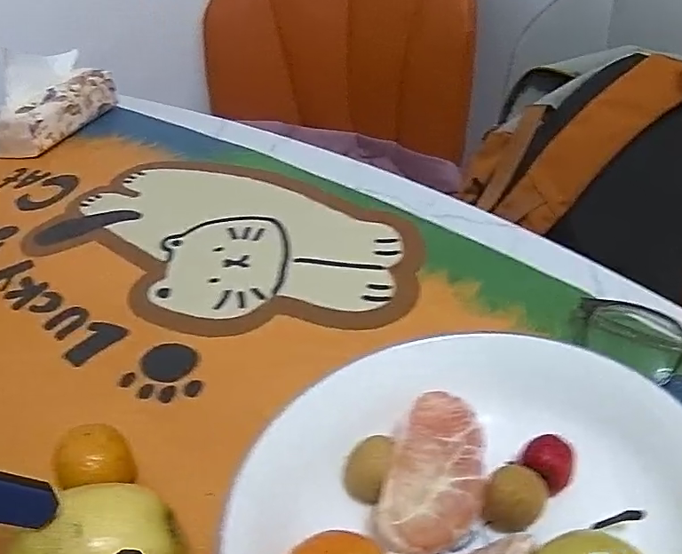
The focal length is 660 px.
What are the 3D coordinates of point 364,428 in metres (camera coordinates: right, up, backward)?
(0.010, -0.067, -0.287)

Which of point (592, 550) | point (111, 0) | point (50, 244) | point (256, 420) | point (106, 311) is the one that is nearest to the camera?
point (592, 550)

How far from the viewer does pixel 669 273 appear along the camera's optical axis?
536 millimetres

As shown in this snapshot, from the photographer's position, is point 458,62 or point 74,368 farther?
point 458,62

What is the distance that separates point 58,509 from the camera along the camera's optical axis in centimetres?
22.0

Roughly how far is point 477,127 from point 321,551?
36.27 inches

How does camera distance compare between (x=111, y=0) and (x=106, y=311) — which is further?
(x=111, y=0)

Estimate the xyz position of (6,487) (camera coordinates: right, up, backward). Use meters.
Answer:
(-0.116, -0.068, -0.198)

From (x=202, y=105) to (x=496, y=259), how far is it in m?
0.88

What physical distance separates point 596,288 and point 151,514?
29.2cm

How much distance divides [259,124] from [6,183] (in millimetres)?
583

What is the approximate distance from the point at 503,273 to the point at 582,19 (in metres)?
0.48

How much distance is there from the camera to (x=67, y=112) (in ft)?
2.27

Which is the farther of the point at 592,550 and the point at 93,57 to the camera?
the point at 93,57

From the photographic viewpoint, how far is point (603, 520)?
0.24 m

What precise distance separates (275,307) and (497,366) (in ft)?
0.51

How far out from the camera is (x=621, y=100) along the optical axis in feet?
2.03

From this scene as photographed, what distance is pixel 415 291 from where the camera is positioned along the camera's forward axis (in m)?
0.40

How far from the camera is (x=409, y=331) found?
1.222 feet

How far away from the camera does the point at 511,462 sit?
0.26m

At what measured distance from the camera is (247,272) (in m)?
0.44

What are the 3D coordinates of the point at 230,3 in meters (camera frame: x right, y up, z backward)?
(-0.191, 0.485, -1.081)

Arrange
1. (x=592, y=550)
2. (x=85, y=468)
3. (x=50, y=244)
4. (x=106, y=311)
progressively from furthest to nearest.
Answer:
(x=50, y=244)
(x=106, y=311)
(x=85, y=468)
(x=592, y=550)
